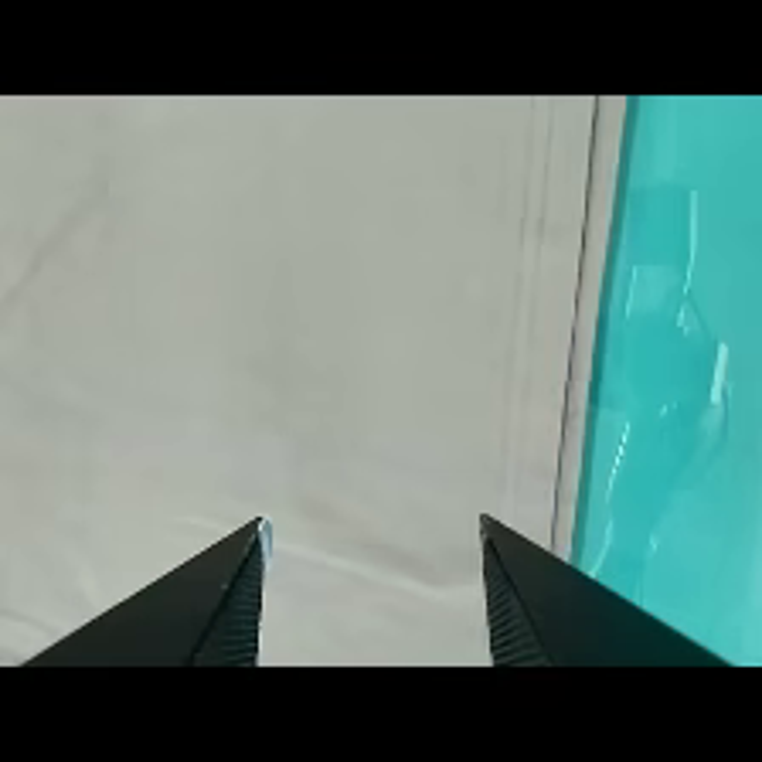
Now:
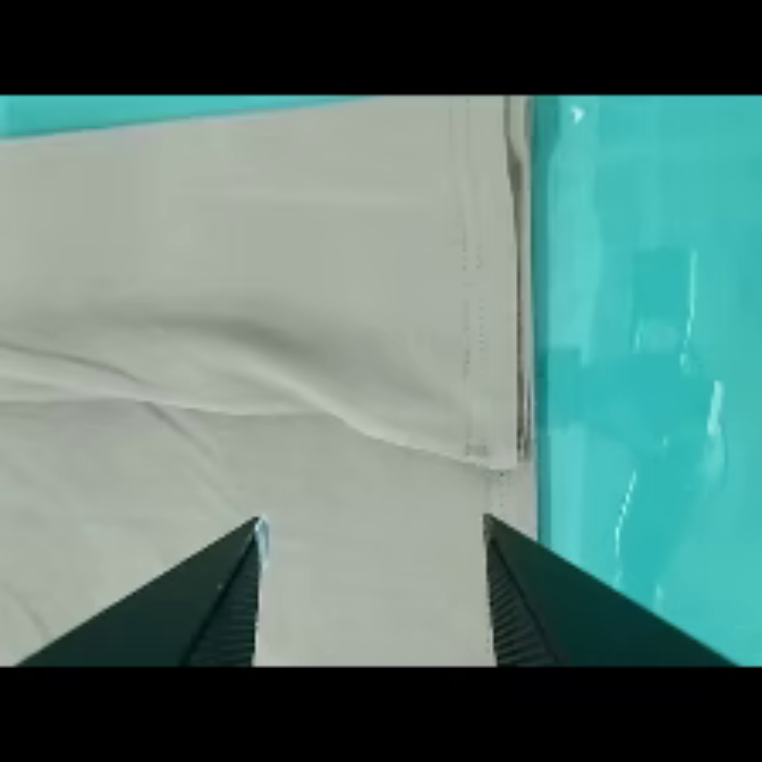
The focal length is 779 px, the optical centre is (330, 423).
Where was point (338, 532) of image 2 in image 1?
[362, 409]
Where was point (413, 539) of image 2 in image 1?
[448, 418]
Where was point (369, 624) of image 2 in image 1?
[390, 513]
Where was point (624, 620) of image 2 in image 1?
on the gripper
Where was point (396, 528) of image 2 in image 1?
[429, 406]
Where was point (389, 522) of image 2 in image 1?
[422, 398]
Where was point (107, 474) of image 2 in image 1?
[97, 337]
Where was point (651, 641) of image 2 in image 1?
on the gripper
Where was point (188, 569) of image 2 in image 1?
on the gripper
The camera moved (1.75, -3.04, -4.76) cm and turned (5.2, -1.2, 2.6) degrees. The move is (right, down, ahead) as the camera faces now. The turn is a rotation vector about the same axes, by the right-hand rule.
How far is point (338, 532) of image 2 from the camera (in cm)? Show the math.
Match in image 1: (362, 409)
Lens distortion: small
Corrected for the turn = (362, 409) rotated by (-5.2, 1.2, -2.6) degrees = (379, 478)
Disparity in y = 478 − 532 = -54 px
Pixels from centre = 478 − 423 = 55 px
Depth = (focal length × move down − pixels from centre × move ahead) / disparity = (779 × (-3.04) − 55 × (-4.76)) / (-54) = (-2368.16 − (-261.8)) / (-54) = -2106.36 / (-54) = 39.0 cm
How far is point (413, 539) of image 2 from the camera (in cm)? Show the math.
Match in image 1: (448, 418)
Lens distortion: small
Corrected for the turn = (448, 418) rotated by (-5.2, 1.2, -2.6) degrees = (466, 483)
Disparity in y = 483 − 539 = -56 px
Pixels from centre = 483 − 423 = 60 px
Depth = (focal length × move down − pixels from centre × move ahead) / disparity = (779 × (-3.04) − 60 × (-4.76)) / (-56) = (-2368.16 − (-285.6)) / (-56) = -2082.56 / (-56) = 37.2 cm
